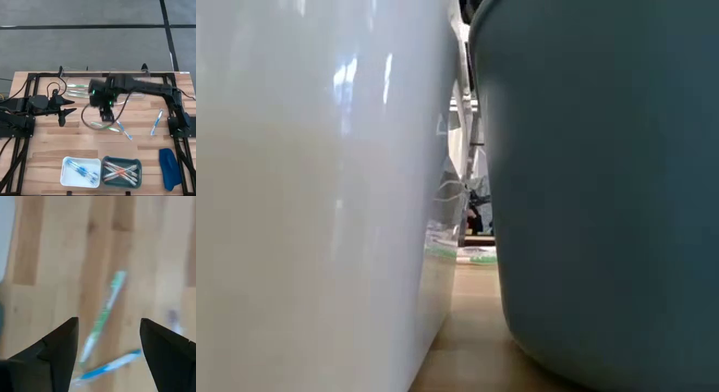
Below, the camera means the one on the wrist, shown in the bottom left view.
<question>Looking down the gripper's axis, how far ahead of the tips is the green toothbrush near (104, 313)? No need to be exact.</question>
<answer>18 cm</answer>
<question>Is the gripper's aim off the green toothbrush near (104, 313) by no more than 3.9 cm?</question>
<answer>no</answer>
